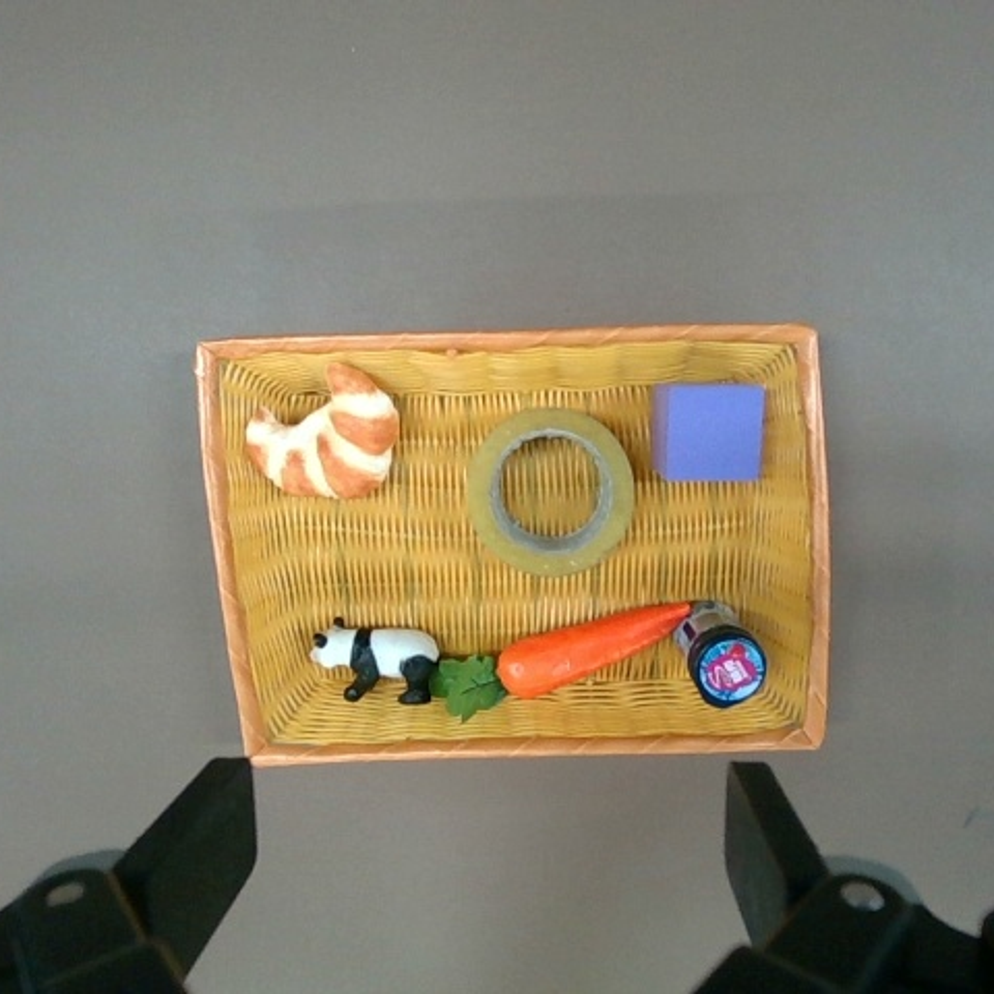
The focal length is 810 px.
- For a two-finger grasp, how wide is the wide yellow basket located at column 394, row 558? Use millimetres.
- 279 mm wide.
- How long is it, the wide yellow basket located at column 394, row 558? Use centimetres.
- Roughly 40 cm.
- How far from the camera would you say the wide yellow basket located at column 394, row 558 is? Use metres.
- 0.59 m or so.
